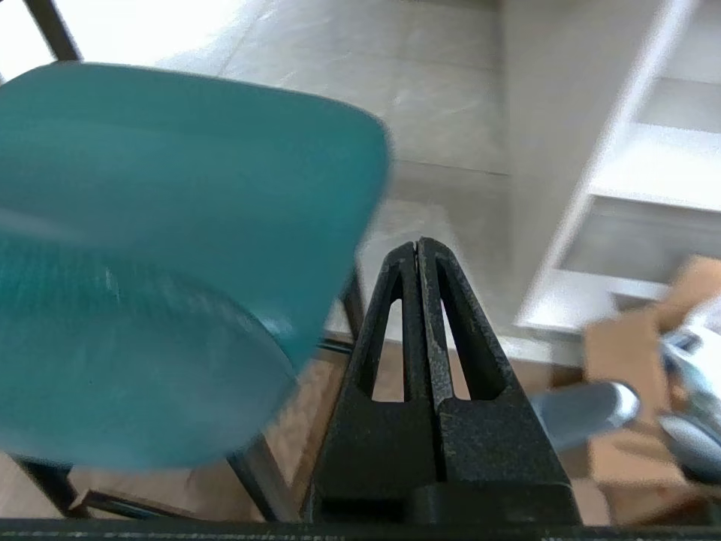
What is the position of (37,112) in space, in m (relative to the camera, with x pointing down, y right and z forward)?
(-0.148, -0.302, 0.464)

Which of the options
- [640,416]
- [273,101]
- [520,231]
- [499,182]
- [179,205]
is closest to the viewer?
[179,205]

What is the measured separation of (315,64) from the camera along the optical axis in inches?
69.12

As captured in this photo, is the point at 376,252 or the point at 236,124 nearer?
the point at 236,124

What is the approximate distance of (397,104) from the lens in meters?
1.602

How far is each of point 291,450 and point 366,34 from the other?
1.621 metres

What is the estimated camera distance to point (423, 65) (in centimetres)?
176.9

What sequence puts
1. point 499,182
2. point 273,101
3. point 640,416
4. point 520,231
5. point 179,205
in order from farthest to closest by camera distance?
point 499,182 > point 520,231 > point 640,416 > point 273,101 > point 179,205

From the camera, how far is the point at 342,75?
1.714 m

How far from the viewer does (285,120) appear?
46.0 centimetres

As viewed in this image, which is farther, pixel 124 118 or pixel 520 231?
pixel 520 231

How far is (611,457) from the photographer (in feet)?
2.330

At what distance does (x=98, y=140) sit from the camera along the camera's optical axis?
17.13 inches

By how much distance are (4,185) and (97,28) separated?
185.4cm

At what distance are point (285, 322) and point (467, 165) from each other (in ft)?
3.883

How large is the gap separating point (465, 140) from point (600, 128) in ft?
2.947

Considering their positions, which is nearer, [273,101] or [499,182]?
[273,101]

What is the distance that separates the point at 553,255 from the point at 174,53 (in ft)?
5.246

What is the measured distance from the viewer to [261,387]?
0.941 feet

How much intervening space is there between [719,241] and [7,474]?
149.5 centimetres

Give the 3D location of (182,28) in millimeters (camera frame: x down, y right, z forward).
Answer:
(-931, -682, 1897)

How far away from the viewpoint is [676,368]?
0.736 metres

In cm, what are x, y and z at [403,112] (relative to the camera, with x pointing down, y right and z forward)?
(-51.3, 14.3, 157.7)
